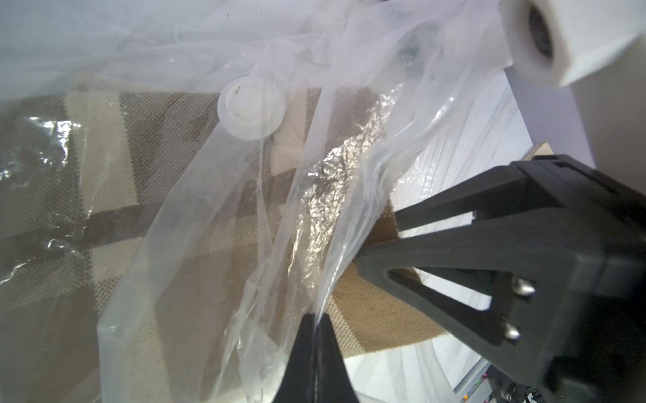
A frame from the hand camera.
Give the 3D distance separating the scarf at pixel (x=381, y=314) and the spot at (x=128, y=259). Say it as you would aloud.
Twenty centimetres.
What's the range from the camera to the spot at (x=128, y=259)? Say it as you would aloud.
Eighteen centimetres.
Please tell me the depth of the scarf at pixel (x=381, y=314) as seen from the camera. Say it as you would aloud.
Fourteen centimetres.
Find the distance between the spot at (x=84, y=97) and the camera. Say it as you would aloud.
Twenty centimetres.
